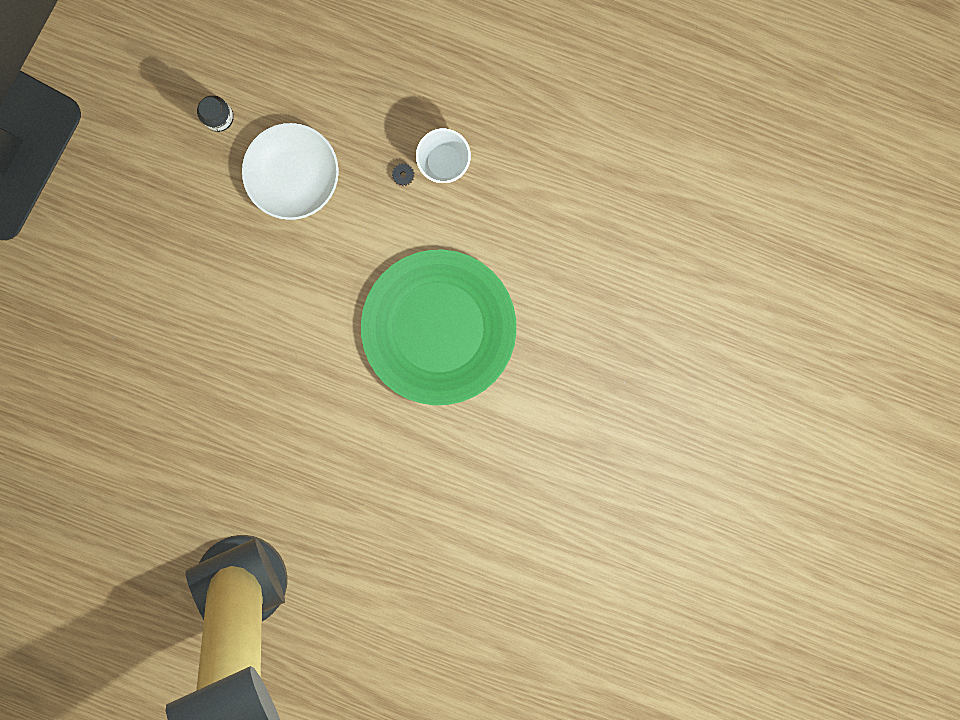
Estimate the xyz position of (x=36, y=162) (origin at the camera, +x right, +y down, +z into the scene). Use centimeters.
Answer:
(-61.0, -27.2, 339.1)

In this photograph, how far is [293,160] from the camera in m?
3.397

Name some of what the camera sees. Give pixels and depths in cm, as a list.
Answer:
- cup (443, 155): 339.6 cm
- bottle (215, 113): 329.5 cm

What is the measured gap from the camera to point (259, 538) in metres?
3.391

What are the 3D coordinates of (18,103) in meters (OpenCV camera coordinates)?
(-0.635, -0.353, 3.392)

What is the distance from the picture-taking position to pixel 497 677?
339.7 centimetres

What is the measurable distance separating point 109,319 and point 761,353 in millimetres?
900

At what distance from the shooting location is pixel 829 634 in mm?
3396

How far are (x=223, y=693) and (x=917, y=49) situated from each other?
1378mm

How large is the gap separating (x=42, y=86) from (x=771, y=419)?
1.103 m

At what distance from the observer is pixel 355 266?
11.154ft

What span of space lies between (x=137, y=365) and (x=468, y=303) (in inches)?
18.28

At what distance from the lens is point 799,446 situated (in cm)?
339.8

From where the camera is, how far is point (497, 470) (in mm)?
3398

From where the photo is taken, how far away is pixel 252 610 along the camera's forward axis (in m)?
3.087
